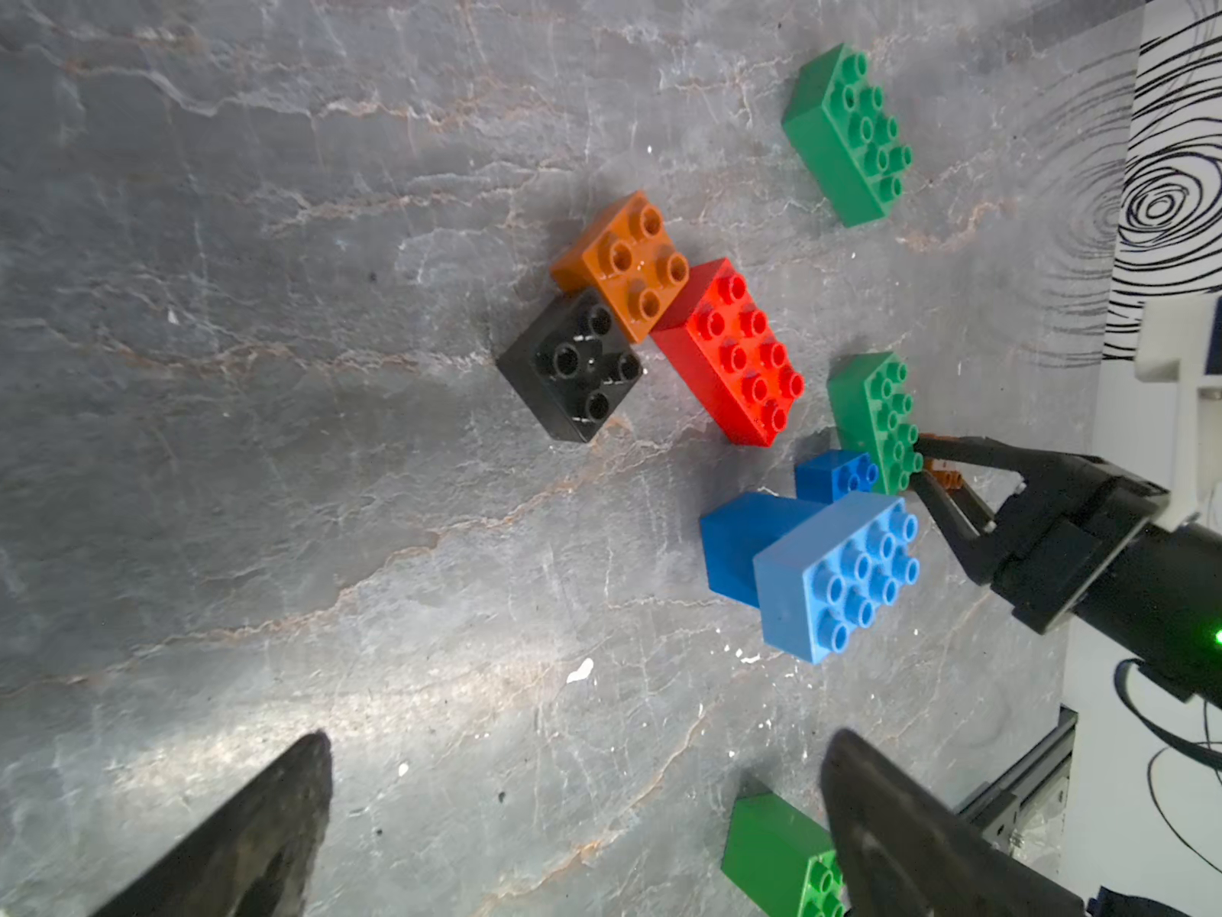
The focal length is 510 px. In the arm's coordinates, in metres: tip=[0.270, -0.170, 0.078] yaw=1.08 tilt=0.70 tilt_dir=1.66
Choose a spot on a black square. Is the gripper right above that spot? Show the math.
Black square: at (570, 364)
Where the gripper would land: (437, 623)
Error right in the picture: about 0.033 m
Error up in the picture: about 0.071 m
Picture right, in the arm's axes = (cos(yaw), sin(yaw)) = (cos(1.08), sin(1.08)) = (0.471, 0.882)
Picture up, in the arm's axes = (-sin(yaw), cos(yaw)) = (-0.882, 0.471)
Move = error right * picture right + error up * picture up = 0.033 * (0.471, 0.882) + 0.071 * (-0.882, 0.471) = (-0.047, 0.063) m
Target = tip + move = (0.270, -0.170) + (-0.047, 0.063) = (0.223, -0.107) m
Distance to move = sqrt((-0.047)^2 + 0.063^2) = 0.079 m
Lined up (within 0.02 m)? 0.079 >= 0.02, so no
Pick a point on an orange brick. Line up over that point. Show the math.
Orange brick: at (626, 259)
Where the gripper would land: (437, 623)
Error right in the picture: about 0.054 m
Error up in the picture: about 0.101 m
Picture right, in the arm's axes = (cos(yaw), sin(yaw)) = (cos(1.08), sin(1.08)) = (0.471, 0.882)
Picture up, in the arm's axes = (-sin(yaw), cos(yaw)) = (-0.882, 0.471)
Move = error right * picture right + error up * picture up = 0.054 * (0.471, 0.882) + 0.101 * (-0.882, 0.471) = (-0.064, 0.095) m
Target = tip + move = (0.270, -0.170) + (-0.064, 0.095) = (0.206, -0.075) m
Distance to move = sqrt((-0.064)^2 + 0.095^2) = 0.115 m
Lined up before the move (within 0.02 m)? 0.115 >= 0.02, so no
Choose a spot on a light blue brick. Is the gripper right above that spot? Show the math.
Light blue brick: at (835, 568)
Where the gripper would land: (437, 623)
Error right in the picture: about 0.111 m
Error up in the picture: about 0.011 m
Picture right, in the arm's axes = (cos(yaw), sin(yaw)) = (cos(1.08), sin(1.08)) = (0.471, 0.882)
Picture up, in the arm's axes = (-sin(yaw), cos(yaw)) = (-0.882, 0.471)
Move = error right * picture right + error up * picture up = 0.111 * (0.471, 0.882) + 0.011 * (-0.882, 0.471) = (0.043, 0.103) m
Target = tip + move = (0.270, -0.170) + (0.043, 0.103) = (0.313, -0.067) m
Distance to move = sqrt(0.043^2 + 0.103^2) = 0.112 m
Lined up (within 0.02 m)? 0.112 >= 0.02, so no
